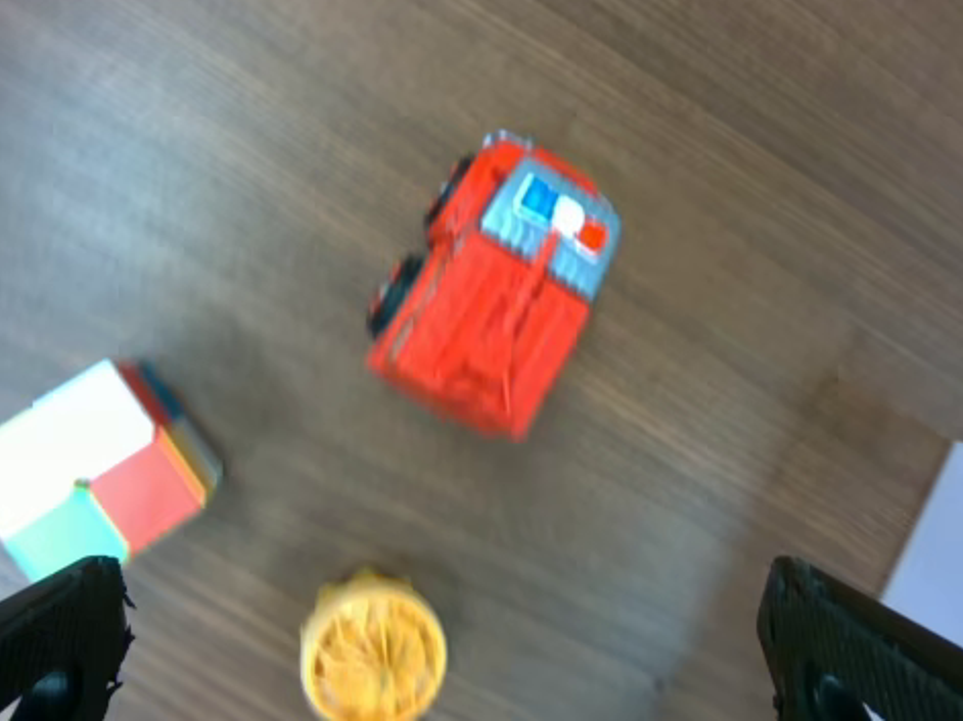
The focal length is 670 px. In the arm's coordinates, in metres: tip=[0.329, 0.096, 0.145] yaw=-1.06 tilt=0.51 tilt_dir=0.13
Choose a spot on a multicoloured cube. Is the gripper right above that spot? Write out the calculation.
Multicoloured cube: pixel (93, 472)
Where the gripper would land: (357, 449)
Error right in the image ≈ -0.077 m
Error up in the image ≈ 0.001 m
Image right, in the arm's axes = (cos(yaw), sin(yaw)) = (cos(-1.06), sin(-1.06)) = (0.489, -0.872)
Image up, in the arm's axes = (-sin(yaw), cos(yaw)) = (0.872, 0.489)
Move = error right · image right + error up · image up = -0.077 · (0.489, -0.872) + 0.001 · (0.872, 0.489) = (-0.037, 0.068) m
New position = tip + move = (0.329, 0.096) + (-0.037, 0.068) = (0.292, 0.164) m
Length of the move = √((-0.037)² + 0.068²) = 0.077 m
Lined up (within 0.02 m)? 0.077 ≥ 0.02, so no
